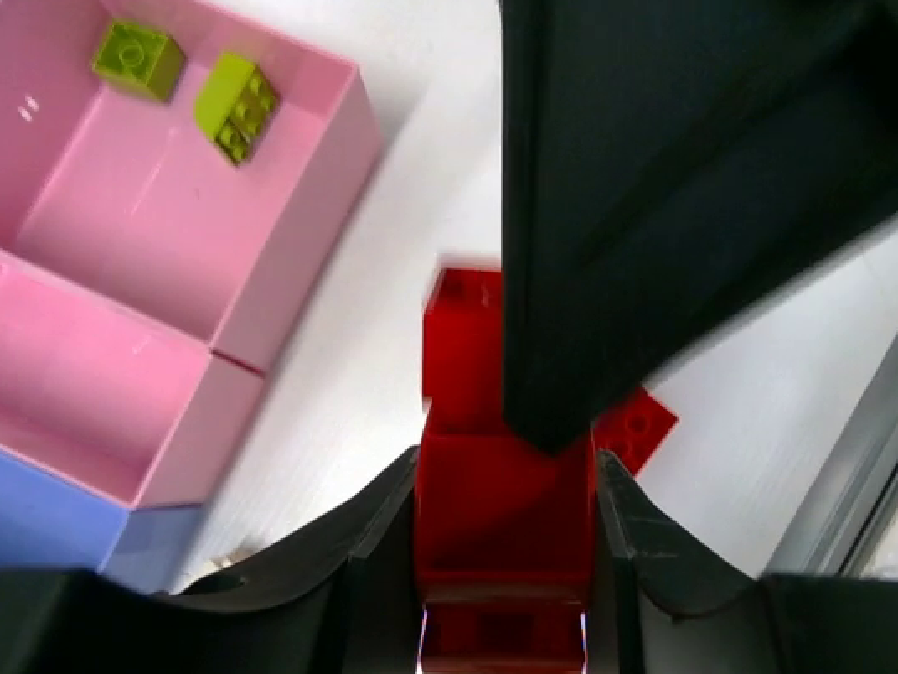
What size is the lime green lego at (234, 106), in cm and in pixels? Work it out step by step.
Actual size: about 4.6 cm
Endpoints: (215, 142), (257, 66)
Size in pixels = sqrt((257 - 215)^2 + (142 - 66)^2) = 87 px
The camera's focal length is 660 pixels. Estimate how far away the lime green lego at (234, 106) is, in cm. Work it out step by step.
Depth = focal length * actual size / size in pixels = 660 * 4.6 / 87 = 34.9 cm
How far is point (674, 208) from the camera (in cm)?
9.3
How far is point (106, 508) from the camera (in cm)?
33.7
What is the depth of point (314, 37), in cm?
38.0
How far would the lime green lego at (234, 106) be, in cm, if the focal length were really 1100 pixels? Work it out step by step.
Depth = focal length * actual size / size in pixels = 1100 * 4.6 / 87 = 58.2 cm
